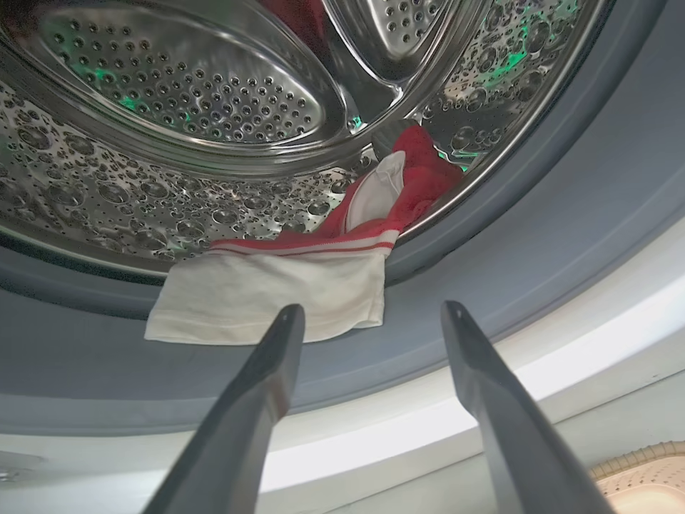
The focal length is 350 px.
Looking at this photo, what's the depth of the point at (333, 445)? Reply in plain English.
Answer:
The distance between the camera and the point at (333, 445) comes out to 8.1 inches.
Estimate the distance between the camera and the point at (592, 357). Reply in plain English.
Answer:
The camera is separated from the point at (592, 357) by 6.6 inches.
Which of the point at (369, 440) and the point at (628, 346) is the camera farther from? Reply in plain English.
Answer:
Between the point at (369, 440) and the point at (628, 346), the more distant from the lens is the point at (369, 440).
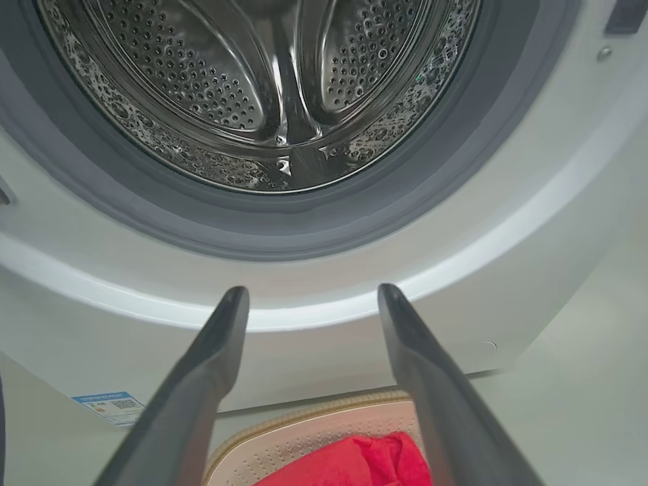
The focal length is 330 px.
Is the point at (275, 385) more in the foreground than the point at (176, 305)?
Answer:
No.
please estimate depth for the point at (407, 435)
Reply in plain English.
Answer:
The distance from the camera to the point at (407, 435) is 14.8 inches.
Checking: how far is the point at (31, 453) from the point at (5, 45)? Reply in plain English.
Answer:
Between the point at (31, 453) and the point at (5, 45), the distance is 18.1 inches.
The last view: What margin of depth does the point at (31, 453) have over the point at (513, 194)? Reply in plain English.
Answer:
Compared with the point at (513, 194), the point at (31, 453) is farther from the lens by 4.4 inches.
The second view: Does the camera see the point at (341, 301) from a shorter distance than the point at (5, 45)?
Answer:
No.
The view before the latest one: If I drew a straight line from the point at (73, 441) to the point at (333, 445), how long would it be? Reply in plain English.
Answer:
Straight-line distance, the point at (73, 441) to the point at (333, 445): 5.0 inches.
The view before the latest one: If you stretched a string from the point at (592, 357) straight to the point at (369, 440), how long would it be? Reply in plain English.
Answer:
Taking depth into account, the point at (592, 357) and the point at (369, 440) are 5.2 inches apart.
